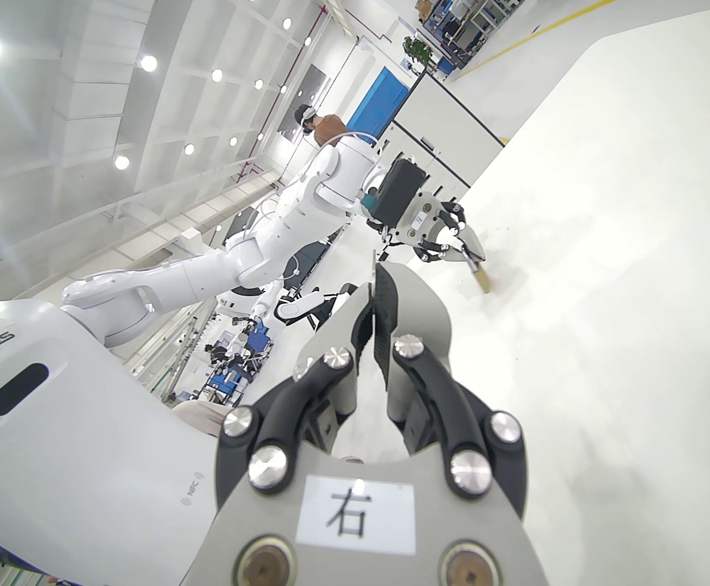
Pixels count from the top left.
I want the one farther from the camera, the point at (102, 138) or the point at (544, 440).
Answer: The point at (102, 138)
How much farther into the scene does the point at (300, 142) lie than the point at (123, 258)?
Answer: Around 1.43 m
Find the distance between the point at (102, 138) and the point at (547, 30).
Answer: Around 5.29 m
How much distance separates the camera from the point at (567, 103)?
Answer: Around 0.40 m
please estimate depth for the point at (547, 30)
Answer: Around 2.54 m
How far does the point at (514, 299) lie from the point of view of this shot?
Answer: Around 0.31 m
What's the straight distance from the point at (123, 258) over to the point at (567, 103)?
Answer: Around 5.76 m
